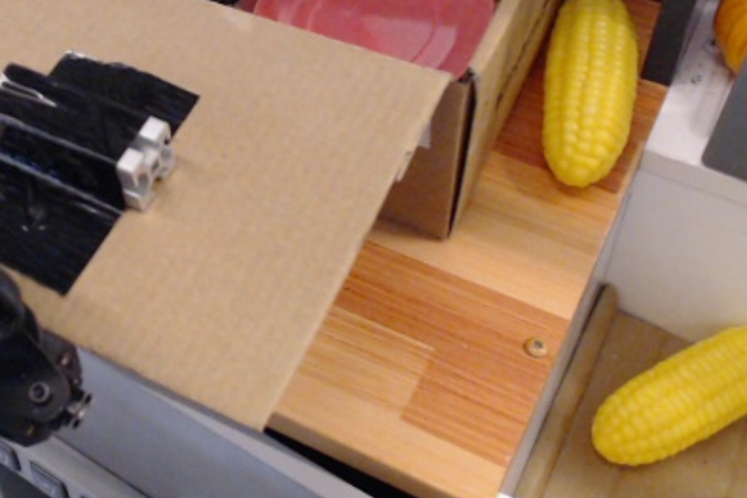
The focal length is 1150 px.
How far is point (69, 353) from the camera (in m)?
0.30
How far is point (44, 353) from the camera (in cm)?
29.9
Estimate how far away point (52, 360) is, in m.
0.30
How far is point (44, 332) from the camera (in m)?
0.30
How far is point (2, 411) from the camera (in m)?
0.29
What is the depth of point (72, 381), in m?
0.31
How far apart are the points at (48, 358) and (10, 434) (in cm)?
2.1
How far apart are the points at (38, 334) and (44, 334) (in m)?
0.002
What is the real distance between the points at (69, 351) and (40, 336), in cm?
0.9
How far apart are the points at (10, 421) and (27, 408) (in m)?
0.02
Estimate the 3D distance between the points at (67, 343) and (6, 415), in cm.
2.3
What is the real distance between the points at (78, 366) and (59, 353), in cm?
1.4
